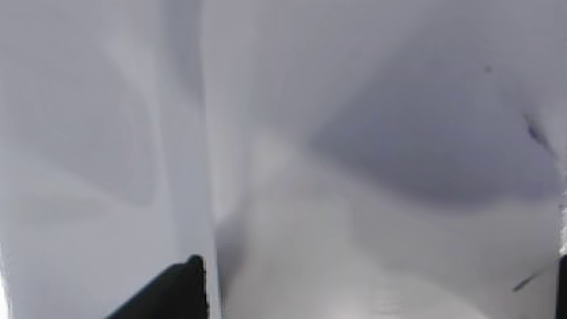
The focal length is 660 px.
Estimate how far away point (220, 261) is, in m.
0.118
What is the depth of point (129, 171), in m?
0.148
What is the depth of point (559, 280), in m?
0.120
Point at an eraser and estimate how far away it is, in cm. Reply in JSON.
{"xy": [387, 202], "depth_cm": 11.4}
